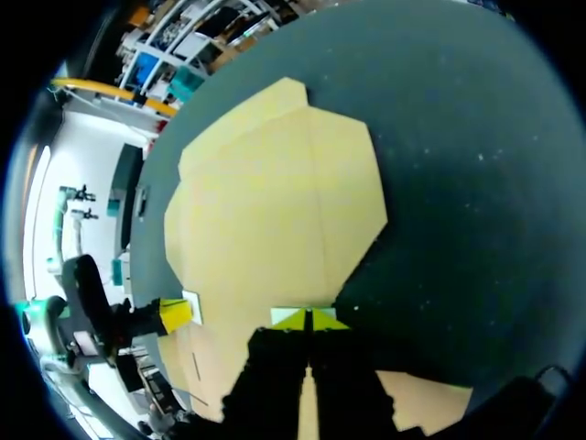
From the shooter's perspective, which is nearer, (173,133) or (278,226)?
(278,226)

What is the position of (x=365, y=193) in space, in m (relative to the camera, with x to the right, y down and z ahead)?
(0.031, -0.022, 0.095)

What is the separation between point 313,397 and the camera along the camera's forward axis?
98 millimetres

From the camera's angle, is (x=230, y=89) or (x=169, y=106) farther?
(x=169, y=106)

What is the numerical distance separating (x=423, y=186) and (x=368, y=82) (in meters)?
0.09

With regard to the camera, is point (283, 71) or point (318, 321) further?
point (283, 71)

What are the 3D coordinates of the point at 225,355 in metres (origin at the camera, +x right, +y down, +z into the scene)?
(-0.076, 0.113, 0.144)

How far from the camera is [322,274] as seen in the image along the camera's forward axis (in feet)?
0.34

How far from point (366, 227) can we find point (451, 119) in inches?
3.42

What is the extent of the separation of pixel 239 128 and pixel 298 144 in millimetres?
82

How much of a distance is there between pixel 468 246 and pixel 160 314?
0.24 meters

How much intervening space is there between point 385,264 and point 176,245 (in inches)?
9.11

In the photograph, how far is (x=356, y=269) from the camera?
9.6 cm

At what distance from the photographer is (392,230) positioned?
89 millimetres

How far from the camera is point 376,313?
8.8 centimetres

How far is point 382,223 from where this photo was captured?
0.293 ft

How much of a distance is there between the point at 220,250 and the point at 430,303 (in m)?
0.15

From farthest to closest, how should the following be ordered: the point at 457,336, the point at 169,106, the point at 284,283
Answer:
the point at 169,106 > the point at 284,283 > the point at 457,336

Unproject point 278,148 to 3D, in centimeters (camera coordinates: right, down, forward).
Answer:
(-2.0, -6.4, 12.9)

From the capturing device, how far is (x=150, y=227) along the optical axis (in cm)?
29.3

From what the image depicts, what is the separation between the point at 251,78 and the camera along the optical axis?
0.17 metres

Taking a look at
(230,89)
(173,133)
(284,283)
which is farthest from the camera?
(173,133)

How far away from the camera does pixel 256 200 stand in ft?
0.44
